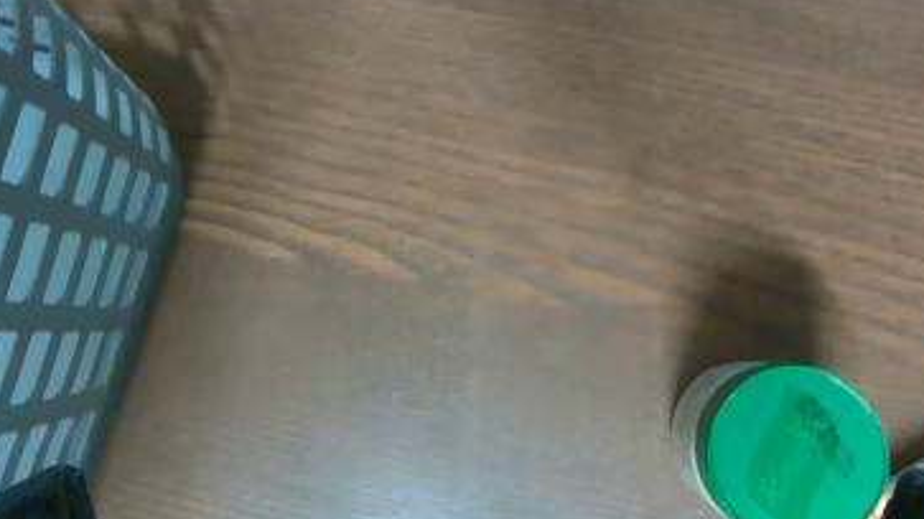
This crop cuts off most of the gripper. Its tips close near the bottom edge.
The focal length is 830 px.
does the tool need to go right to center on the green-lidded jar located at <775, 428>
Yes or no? yes
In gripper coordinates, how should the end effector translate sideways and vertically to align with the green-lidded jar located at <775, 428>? right by 0.108 m, down by 0.128 m
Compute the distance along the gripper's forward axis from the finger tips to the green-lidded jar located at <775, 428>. 0.168 m
